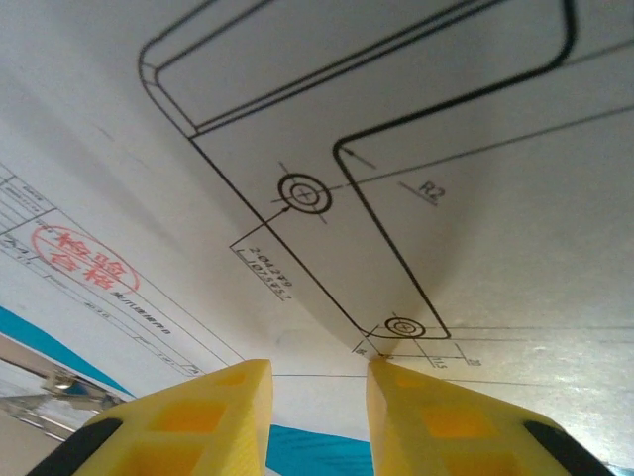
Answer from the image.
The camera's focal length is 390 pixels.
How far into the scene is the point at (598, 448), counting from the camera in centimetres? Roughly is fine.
10
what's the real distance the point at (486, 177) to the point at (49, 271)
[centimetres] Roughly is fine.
10
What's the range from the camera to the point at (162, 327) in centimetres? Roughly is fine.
11
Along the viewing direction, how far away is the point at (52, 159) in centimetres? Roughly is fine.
7
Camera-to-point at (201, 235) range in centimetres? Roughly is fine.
7
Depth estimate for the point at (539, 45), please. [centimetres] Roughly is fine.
4
